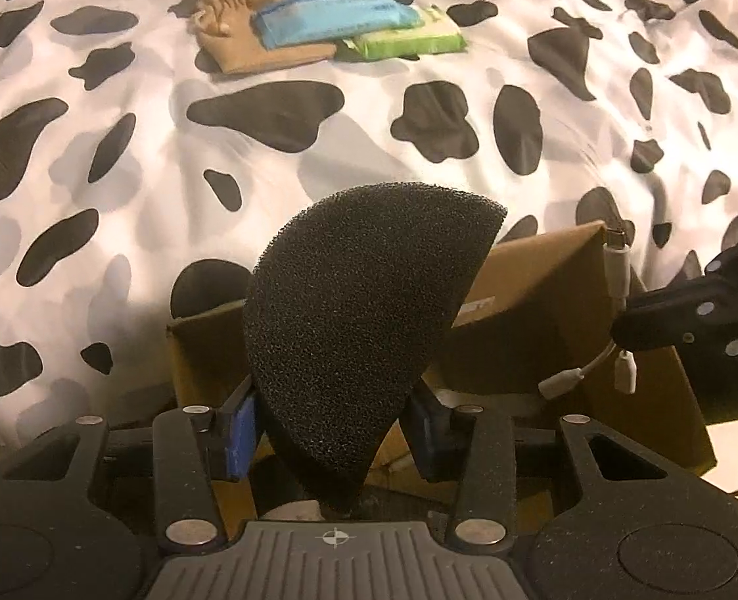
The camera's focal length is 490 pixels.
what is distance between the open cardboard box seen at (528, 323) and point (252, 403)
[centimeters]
About 28.9 cm apart.

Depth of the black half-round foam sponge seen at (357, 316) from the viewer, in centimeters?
13.4 cm.

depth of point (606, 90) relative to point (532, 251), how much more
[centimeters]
Around 9.9 cm deeper.

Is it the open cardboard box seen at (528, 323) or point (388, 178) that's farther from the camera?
It's the open cardboard box seen at (528, 323).

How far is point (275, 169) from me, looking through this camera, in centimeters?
It's about 29.2 cm away.

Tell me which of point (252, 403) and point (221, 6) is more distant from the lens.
Looks like point (221, 6).

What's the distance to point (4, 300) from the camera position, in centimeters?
I'd say 23.5 cm.

